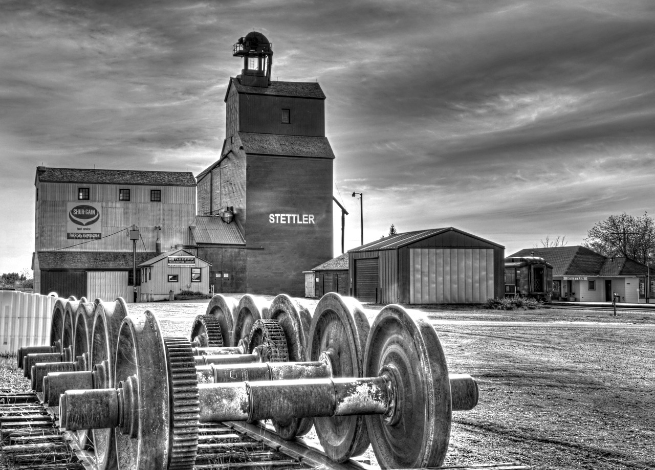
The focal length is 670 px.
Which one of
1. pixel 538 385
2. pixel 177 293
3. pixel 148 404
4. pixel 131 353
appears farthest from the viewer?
pixel 177 293

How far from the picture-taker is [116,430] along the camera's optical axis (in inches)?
156

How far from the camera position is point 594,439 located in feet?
19.8

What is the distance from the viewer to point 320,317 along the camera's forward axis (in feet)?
16.5

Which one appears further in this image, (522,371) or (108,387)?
(522,371)

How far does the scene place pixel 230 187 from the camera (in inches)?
1898

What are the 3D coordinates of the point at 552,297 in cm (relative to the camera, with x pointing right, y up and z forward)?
(1773, -495, 5250)

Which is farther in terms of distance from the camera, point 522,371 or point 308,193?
point 308,193

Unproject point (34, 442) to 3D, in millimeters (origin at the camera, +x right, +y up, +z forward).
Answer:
(-2347, -1662, 5340)

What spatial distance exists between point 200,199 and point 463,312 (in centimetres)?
3254

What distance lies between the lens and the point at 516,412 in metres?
7.17

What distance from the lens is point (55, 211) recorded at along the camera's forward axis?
41938 mm

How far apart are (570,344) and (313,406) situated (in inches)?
486

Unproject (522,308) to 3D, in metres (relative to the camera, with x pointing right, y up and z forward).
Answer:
(9.25, -3.49, 31.64)

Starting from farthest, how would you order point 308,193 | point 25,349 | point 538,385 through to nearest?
point 308,193
point 538,385
point 25,349

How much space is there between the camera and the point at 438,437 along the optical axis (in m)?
3.46

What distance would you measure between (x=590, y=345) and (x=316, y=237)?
32.7 m

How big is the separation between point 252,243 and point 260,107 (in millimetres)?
10031

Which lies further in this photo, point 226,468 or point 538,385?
point 538,385

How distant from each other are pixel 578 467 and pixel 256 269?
40.3 m

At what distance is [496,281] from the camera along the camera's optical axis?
34.2 m

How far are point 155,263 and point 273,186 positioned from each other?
1051 cm

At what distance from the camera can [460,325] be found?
66.1 feet
